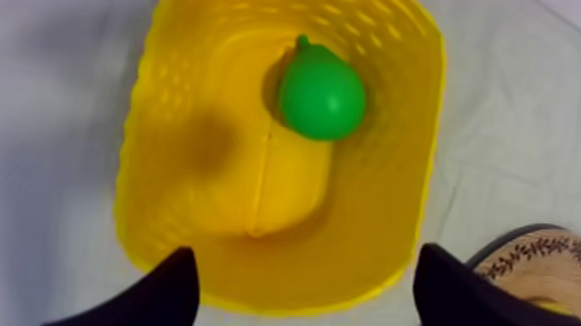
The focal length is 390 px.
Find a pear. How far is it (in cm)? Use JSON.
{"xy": [321, 92], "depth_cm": 26.3}
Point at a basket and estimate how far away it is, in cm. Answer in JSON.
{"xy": [168, 149], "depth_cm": 26.7}
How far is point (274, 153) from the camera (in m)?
0.323
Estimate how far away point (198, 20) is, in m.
0.242
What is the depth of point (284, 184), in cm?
32.7
